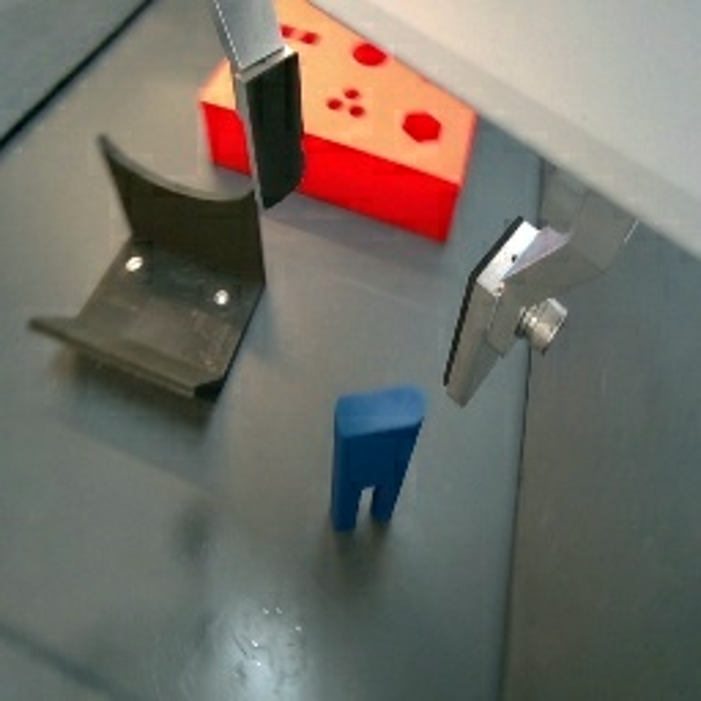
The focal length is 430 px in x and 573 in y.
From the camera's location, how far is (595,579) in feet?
0.705

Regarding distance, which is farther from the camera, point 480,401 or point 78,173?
point 78,173

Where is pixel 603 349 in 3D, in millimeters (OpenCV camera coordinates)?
(169, -1, 274)

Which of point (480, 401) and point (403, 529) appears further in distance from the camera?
point (480, 401)

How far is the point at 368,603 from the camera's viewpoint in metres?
0.245

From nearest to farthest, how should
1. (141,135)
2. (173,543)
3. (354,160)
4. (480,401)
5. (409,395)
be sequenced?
1. (409,395)
2. (173,543)
3. (480,401)
4. (354,160)
5. (141,135)

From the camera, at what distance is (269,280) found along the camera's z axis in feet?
1.135

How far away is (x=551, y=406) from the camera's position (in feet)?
0.927

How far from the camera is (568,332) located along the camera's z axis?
30.1cm

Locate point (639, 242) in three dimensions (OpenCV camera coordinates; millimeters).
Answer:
(205, -56, 292)

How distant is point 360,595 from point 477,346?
170 mm

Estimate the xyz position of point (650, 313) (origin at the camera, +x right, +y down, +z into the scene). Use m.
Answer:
(0.190, -0.017, 0.261)

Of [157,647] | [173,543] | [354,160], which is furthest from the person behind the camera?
[354,160]

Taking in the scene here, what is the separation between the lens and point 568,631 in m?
0.213

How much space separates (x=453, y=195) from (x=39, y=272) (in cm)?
33.4

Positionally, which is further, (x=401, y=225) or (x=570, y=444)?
(x=401, y=225)

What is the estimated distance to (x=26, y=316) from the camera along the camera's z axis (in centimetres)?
32.0

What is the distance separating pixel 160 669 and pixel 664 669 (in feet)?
0.785

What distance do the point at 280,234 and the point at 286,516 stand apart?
0.186m

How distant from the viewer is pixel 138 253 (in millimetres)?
341

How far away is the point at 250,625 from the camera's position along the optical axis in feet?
0.777

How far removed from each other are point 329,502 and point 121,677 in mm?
131

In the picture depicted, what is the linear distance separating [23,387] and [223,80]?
246 mm
